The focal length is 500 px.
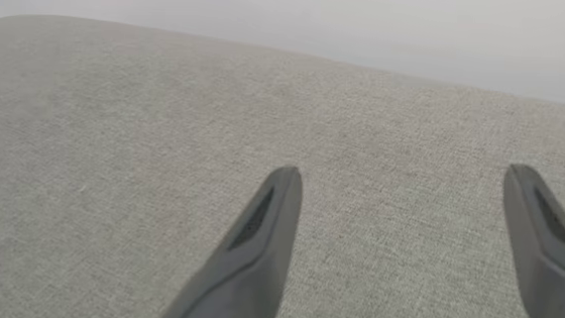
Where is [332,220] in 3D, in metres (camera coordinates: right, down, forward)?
(0.023, 0.028, 0.231)

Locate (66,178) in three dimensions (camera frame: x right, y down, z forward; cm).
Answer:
(-11.1, 0.9, 29.4)

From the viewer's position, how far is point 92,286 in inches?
9.07

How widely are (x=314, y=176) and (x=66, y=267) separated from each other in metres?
0.113

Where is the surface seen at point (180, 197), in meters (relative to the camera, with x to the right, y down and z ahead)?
(-0.048, 0.018, 0.263)

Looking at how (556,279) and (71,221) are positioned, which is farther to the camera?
(71,221)

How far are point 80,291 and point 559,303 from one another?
0.200m

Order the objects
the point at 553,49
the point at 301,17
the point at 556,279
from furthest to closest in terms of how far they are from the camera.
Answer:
the point at 301,17 → the point at 553,49 → the point at 556,279

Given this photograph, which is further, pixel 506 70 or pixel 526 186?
pixel 506 70

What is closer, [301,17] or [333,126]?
[333,126]

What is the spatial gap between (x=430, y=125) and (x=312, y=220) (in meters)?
0.095

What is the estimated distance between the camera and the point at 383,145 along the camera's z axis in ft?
0.884

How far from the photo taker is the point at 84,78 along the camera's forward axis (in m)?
0.396

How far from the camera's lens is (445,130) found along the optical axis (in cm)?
27.4

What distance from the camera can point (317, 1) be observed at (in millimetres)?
517

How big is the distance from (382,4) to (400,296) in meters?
0.353

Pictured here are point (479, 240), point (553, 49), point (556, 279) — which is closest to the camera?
point (556, 279)

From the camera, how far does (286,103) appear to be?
0.322 metres

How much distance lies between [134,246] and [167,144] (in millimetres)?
74

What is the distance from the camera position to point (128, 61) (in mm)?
412

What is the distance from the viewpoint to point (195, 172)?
27.7cm

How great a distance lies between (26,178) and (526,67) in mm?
393

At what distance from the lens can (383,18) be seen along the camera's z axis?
1.590ft
